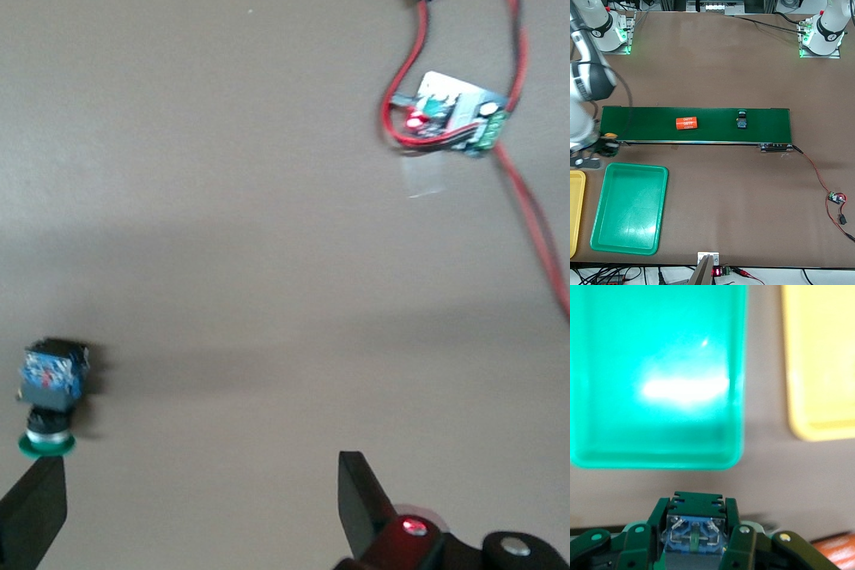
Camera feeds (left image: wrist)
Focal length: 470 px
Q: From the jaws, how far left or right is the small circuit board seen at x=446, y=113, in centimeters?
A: 13.2 to the right
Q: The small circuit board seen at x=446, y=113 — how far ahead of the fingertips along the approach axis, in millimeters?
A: 113
